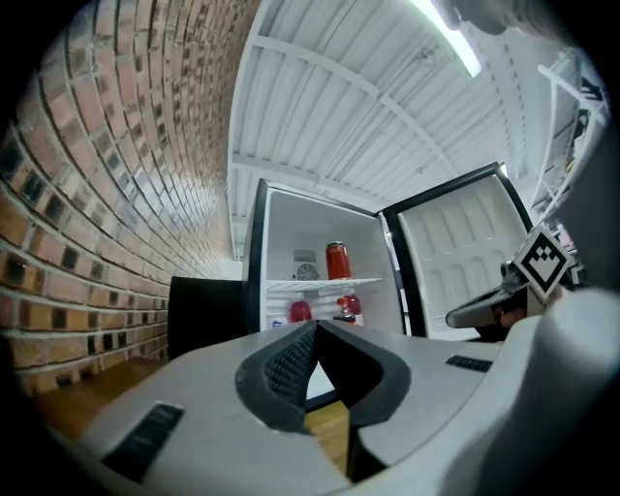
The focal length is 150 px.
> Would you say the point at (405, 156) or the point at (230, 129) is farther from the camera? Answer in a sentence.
The farther one is the point at (405, 156).
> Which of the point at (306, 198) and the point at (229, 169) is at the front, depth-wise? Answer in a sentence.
The point at (306, 198) is the nearer one.
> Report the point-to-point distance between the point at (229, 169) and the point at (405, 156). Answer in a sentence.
They're about 253.8 cm apart.
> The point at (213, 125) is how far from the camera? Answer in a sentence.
The point at (213, 125) sits about 67.4 cm away.
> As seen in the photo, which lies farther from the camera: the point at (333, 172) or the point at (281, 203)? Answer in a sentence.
That would be the point at (333, 172).
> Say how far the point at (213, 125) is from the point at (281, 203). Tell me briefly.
roughly 93.7 cm
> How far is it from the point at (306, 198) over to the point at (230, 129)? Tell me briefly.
Looks like 138.4 cm.
